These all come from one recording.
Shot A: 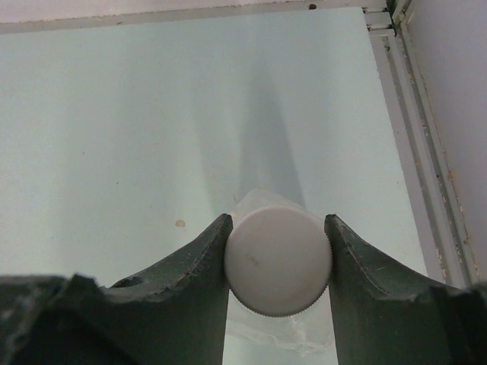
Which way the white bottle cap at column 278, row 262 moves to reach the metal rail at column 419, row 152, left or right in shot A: right.
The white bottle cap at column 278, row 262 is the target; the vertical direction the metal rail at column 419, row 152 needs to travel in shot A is down.
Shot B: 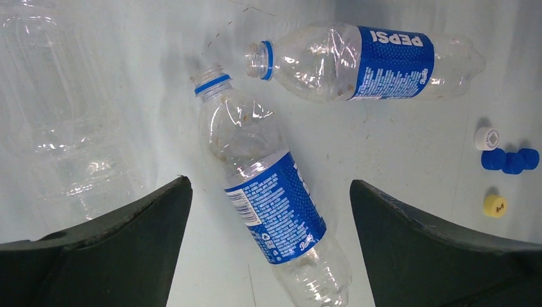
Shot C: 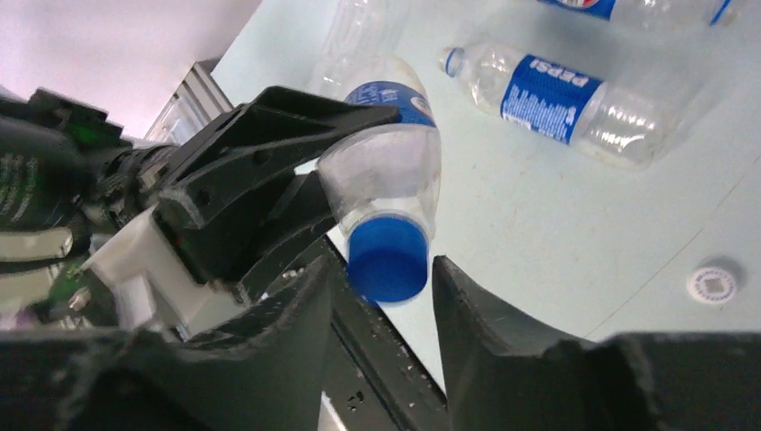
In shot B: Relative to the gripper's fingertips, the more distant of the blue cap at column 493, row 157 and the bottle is the blue cap.
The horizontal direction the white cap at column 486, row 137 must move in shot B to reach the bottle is left.
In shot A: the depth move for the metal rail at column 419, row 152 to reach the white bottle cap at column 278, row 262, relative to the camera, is closer
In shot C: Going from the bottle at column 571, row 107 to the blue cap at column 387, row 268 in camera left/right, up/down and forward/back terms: 16.4 cm to the left, 11.3 cm down and 20.6 cm back.
